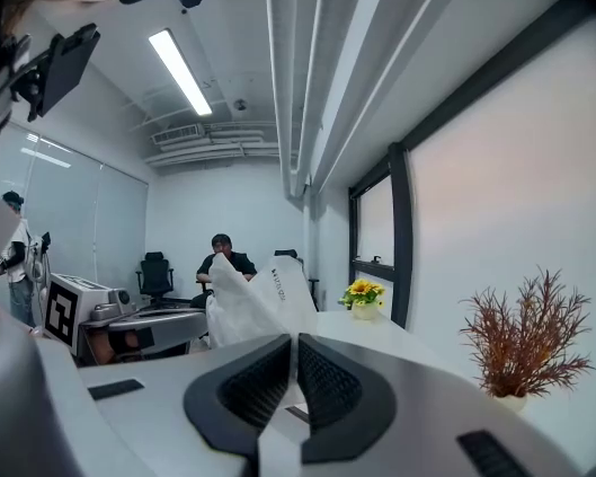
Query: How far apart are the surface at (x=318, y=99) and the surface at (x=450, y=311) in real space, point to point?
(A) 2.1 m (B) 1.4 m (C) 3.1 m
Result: B
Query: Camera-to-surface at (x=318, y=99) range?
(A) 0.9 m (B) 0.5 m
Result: A
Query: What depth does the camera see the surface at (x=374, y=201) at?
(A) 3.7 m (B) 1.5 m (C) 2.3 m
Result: B
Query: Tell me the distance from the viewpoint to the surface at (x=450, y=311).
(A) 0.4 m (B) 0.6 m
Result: B
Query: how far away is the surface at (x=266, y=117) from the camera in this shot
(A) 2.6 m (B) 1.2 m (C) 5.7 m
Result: A
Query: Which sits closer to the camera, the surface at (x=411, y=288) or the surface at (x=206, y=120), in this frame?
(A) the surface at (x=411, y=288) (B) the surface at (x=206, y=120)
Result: A
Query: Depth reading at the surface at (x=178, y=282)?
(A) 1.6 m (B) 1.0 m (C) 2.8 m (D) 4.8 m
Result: C
